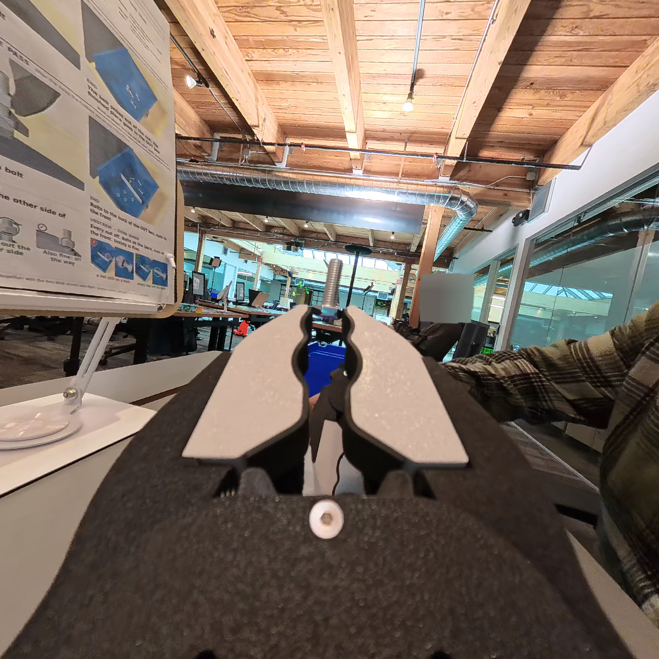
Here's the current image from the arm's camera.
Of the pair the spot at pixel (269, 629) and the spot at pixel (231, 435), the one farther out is the spot at pixel (231, 435).
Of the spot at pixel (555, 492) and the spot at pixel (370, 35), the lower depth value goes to the spot at pixel (555, 492).
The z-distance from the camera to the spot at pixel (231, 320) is 324 centimeters.
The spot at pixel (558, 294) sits 365 centimeters from the camera.
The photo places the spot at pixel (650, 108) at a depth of 219 centimeters.
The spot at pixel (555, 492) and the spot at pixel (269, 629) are 64 centimeters apart.
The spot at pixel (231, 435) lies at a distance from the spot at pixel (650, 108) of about 378 centimeters.
